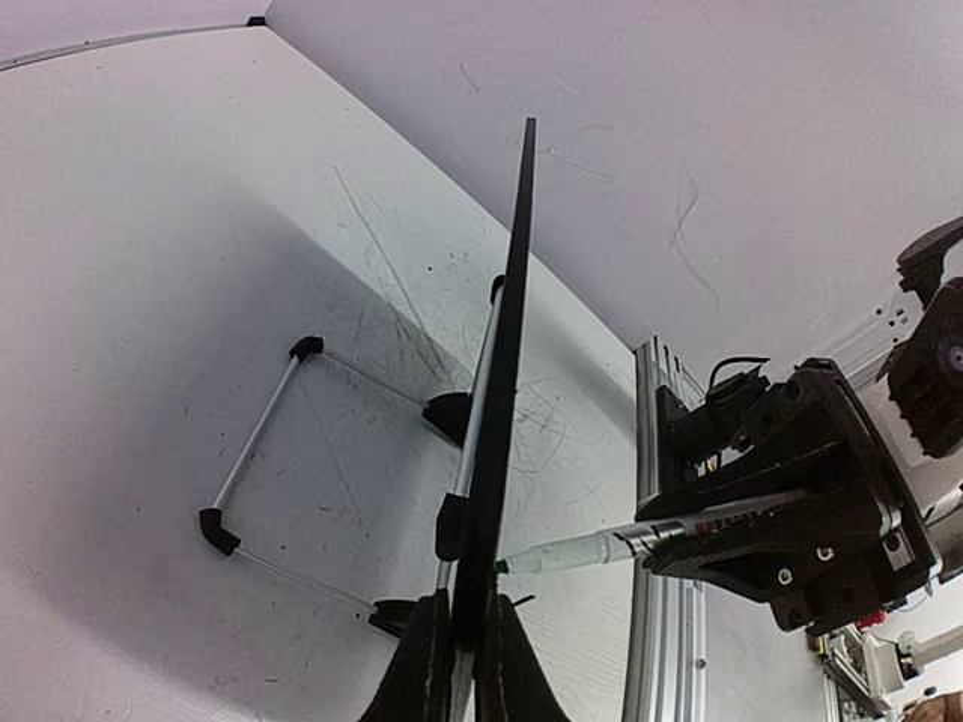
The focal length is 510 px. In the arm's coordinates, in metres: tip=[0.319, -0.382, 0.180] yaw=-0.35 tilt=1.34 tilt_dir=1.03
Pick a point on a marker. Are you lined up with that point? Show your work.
Marker: pixel (604, 549)
Where the gripper would land if lowered vertically: (236, 682)
Gap right in the picture ≈ 0.045 m
Gap up in the picture ≈ 0.025 m
Picture right, in the arm's axes = (cos(yaw), sin(yaw)) = (cos(-0.35), sin(-0.35)) = (0.939, -0.343)
Picture up, in the arm's axes = (-sin(yaw), cos(yaw)) = (0.343, 0.939)
Move = gap right × picture right + gap up × picture up = 0.045 × (0.939, -0.343) + 0.025 × (0.343, 0.939) = (0.051, 0.008) m
New position = tip + move = (0.319, -0.382) + (0.051, 0.008) = (0.370, -0.374) m
Distance to move = √(0.051² + 0.008²) = 0.052 m
Lined up (within 0.02 m)? 0.052 ≥ 0.02, so no
